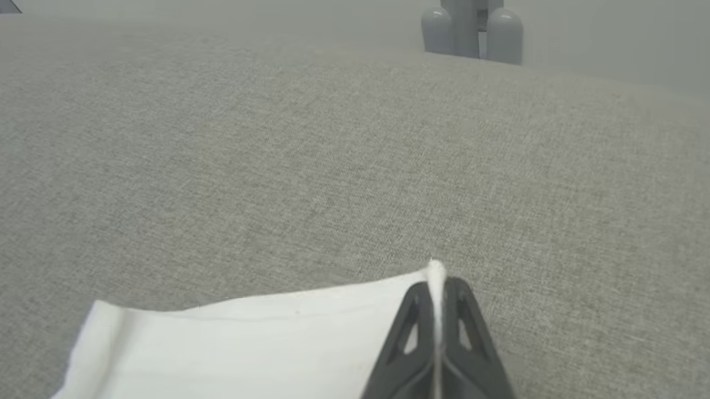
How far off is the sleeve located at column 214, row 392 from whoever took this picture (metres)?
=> 0.131
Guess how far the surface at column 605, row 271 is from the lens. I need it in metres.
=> 0.128
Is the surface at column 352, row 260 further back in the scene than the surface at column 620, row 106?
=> no
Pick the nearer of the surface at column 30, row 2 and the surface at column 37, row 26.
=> surface at column 37, row 26
